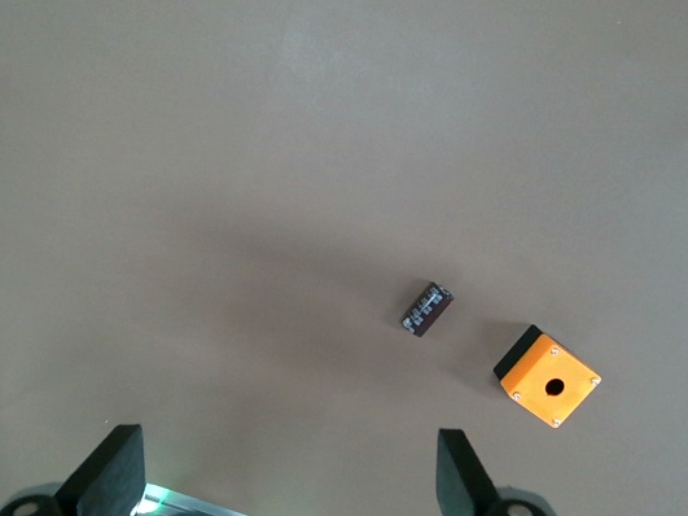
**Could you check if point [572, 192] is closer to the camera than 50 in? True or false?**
True.

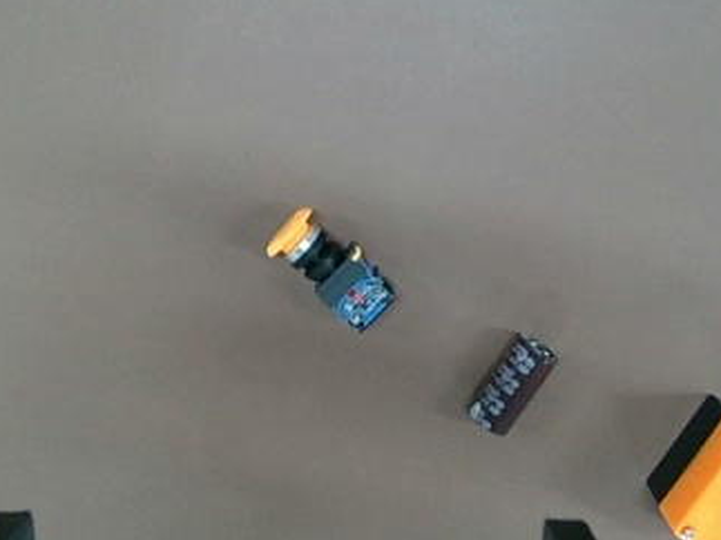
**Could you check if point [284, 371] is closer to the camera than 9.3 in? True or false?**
False.

